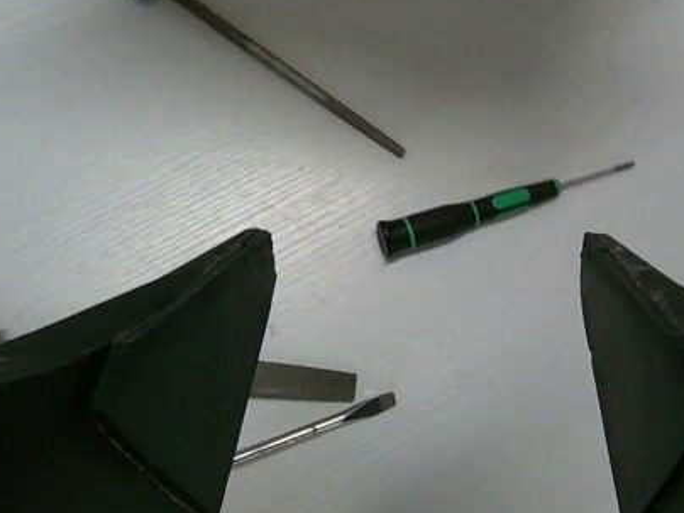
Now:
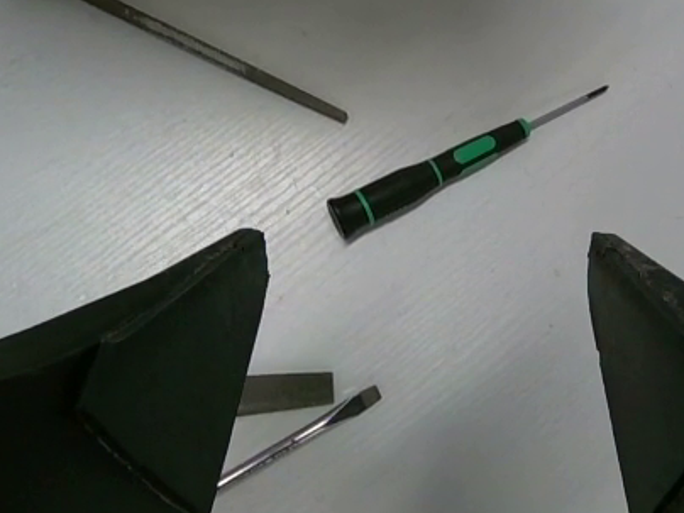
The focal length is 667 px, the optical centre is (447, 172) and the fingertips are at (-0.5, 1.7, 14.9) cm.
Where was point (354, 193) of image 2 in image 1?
[402, 219]
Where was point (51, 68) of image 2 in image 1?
[162, 70]
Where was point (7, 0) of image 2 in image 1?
[136, 8]
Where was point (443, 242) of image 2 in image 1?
[471, 275]
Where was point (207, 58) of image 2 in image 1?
[294, 83]
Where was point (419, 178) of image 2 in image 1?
[459, 216]
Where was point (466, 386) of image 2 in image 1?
[473, 407]
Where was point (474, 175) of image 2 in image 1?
[507, 221]
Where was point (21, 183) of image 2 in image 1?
[119, 164]
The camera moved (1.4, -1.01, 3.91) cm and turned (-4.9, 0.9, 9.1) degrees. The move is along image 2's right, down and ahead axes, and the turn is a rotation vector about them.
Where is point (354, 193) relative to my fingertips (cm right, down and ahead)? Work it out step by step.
In image 1: (402, 219)
Lens distortion: small
Corrected for the turn = (402, 219) rotated by (4.9, -0.9, -9.1) degrees = (395, 169)
Parallax in x = 395 - 354 = 41 px
Pixels from centre = 395 - 447 = -52 px
Depth = (focal length · move right - pixels from centre · move ahead) / parallax = (667 · 1.4 - (-52) · 3.91) / 41 = (933.8 - (-203.32)) / 41 = 1137.12 / 41 = 27.7 cm
Right of the camera = (x - centre x) · depth / focal length = (354 - 447) · 27.7 / 667 = -3.9 cm
Down from the camera = (y - centre y) · depth / focal length = (193 - 172) · 27.7 / 667 = 0.9 cm
Offset = (right, down, depth) - fingertips = (-3.9, 0.9, 27.7) - (-0.5, 1.7, 14.9) = (-3.4, -0.8, 12.8) cm
Between the fingers? no
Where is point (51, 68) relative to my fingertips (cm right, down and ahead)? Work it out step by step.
In image 1: (162, 70)
Lens distortion: small
Corrected for the turn = (162, 70) rotated by (4.9, -0.9, -9.1) degrees = (128, 59)
Parallax in x = 128 - 51 = 77 px
Pixels from centre = 128 - 447 = -319 px
Depth = (focal length · move right - pixels from centre · move ahead) / parallax = (667 · 1.4 - (-319) · 3.91) / 77 = (933.8 - (-1247.29)) / 77 = 2181.09 / 77 = 28.3 cm
Right of the camera ≈ -17.0 cm
Down from the camera ≈ -4.5 cm
Offset = (right, down, depth) - fingertips = (-17.0, -4.5, 28.3) - (-0.5, 1.7, 14.9) = (-16.5, -6.2, 13.4) cm
Between the fingers? no
